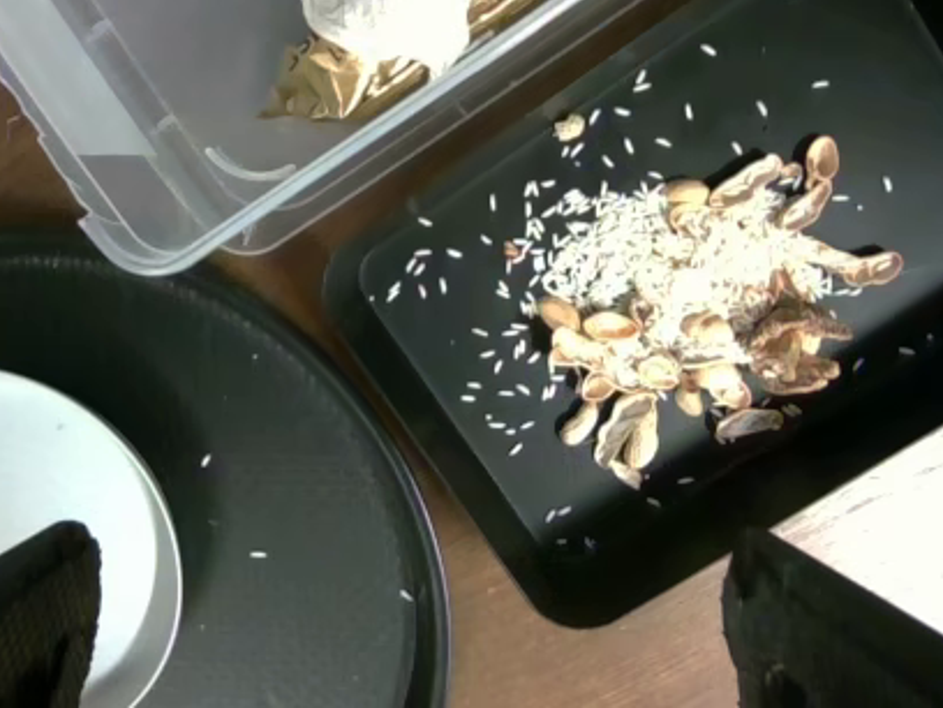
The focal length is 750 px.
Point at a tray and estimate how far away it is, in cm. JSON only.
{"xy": [939, 75], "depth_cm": 30.1}
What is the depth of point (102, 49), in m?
0.312
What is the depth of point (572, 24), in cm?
30.3
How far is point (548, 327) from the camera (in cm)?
32.1
